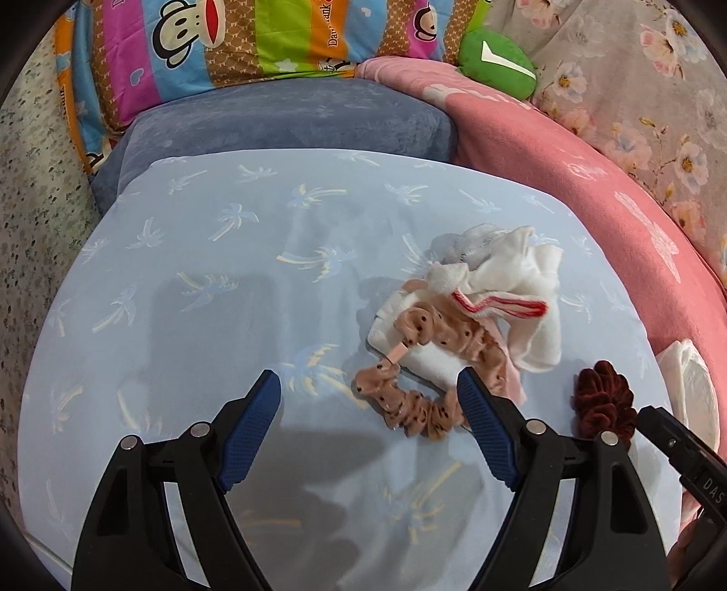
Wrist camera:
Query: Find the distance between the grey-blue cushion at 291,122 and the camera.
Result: The camera is 38.9 cm from the grey-blue cushion at 291,122.
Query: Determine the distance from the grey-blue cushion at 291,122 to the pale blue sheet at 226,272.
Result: Somewhere around 34.4 cm.
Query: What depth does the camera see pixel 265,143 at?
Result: Its depth is about 36.5 cm.
